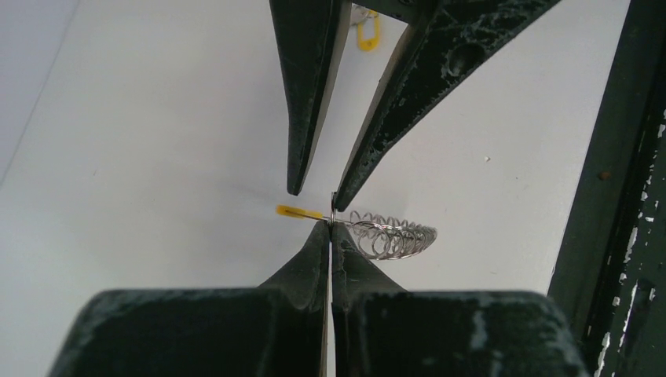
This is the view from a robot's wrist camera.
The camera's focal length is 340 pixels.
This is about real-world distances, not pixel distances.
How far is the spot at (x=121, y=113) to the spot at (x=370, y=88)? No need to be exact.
My estimate is 34 cm.
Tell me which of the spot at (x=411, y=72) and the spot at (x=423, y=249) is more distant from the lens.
That would be the spot at (x=423, y=249).
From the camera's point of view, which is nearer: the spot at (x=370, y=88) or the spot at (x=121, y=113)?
That's the spot at (x=370, y=88).
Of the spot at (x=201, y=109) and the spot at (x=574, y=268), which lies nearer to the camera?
I'd say the spot at (x=574, y=268).
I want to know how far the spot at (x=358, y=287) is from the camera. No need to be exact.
8 cm from the camera.
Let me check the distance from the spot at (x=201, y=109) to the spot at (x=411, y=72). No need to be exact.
Around 37 cm.
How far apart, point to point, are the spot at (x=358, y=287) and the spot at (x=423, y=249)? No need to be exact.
Around 22 cm, point to point.
